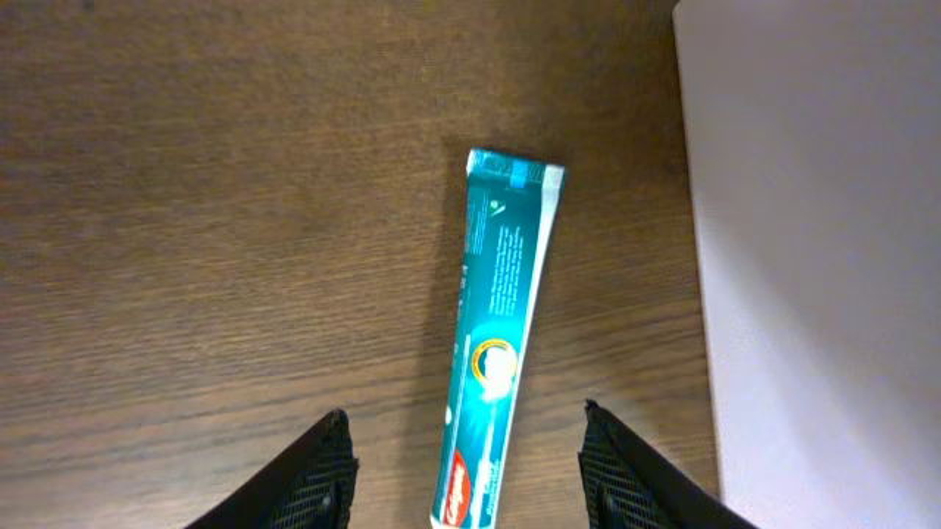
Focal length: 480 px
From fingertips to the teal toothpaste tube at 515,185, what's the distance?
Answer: 3.7 in
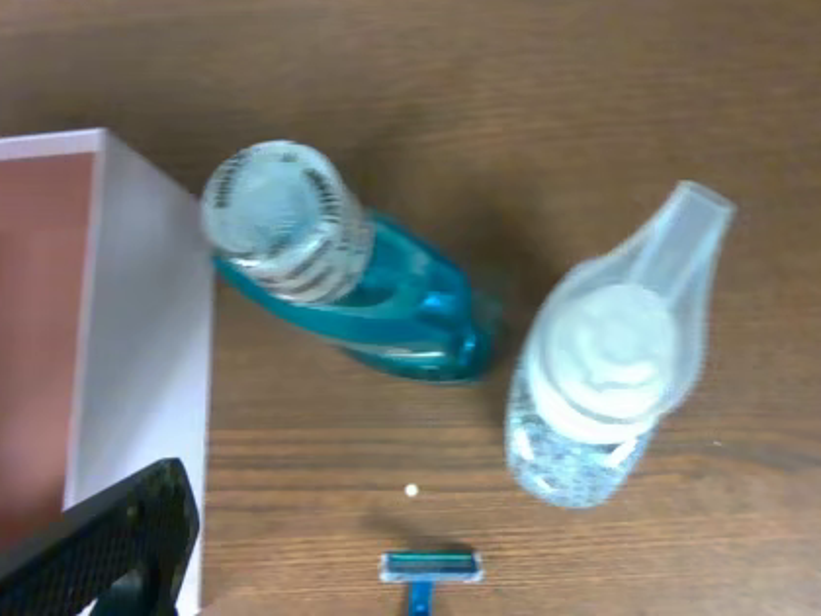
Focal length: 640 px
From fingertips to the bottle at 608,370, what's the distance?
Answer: 1.9 in
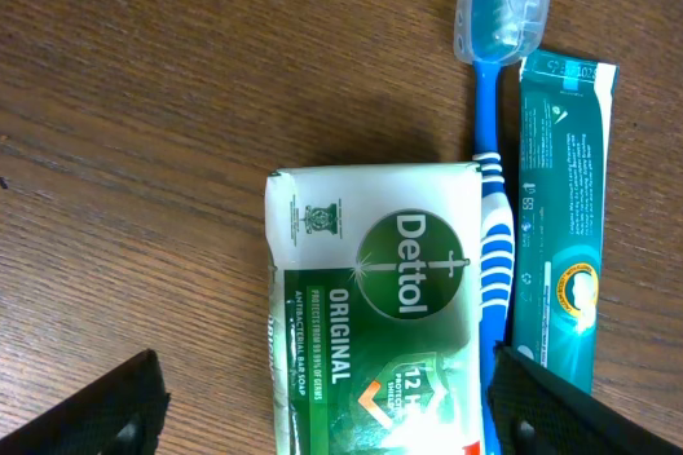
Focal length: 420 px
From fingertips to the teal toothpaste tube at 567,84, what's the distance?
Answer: 4.3 in
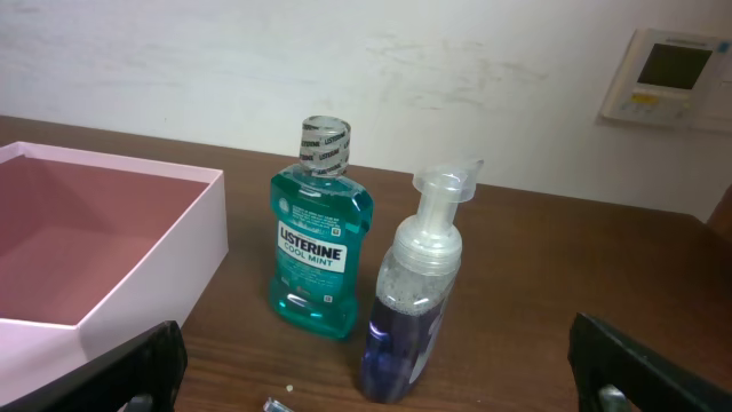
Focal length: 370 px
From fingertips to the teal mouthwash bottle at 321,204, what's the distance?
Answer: 6.1 in
